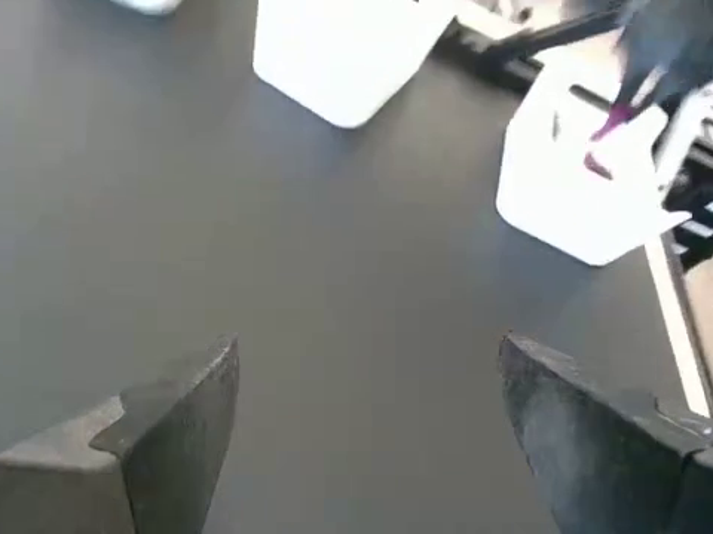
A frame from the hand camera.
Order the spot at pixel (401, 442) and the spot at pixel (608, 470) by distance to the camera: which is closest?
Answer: spot at pixel (608, 470)
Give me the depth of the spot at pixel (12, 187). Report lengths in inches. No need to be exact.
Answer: 11
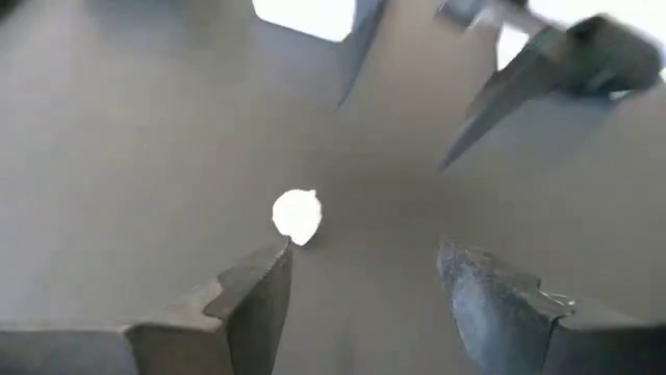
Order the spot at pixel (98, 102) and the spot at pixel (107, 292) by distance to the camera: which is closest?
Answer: spot at pixel (107, 292)
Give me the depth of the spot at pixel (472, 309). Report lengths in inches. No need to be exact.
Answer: 3
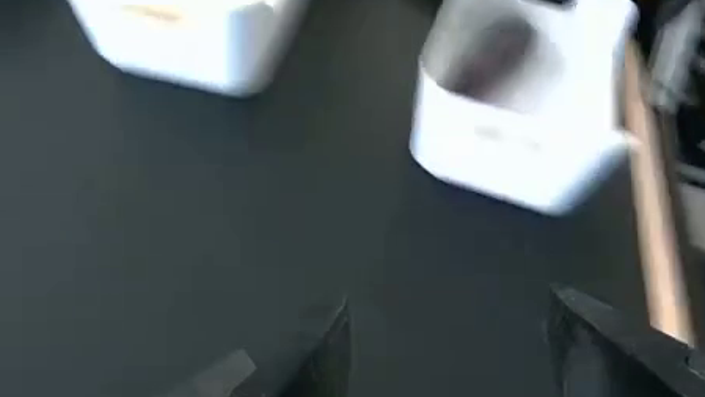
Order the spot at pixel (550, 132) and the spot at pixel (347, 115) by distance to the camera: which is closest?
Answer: spot at pixel (550, 132)
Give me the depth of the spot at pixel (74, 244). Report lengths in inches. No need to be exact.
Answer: 12
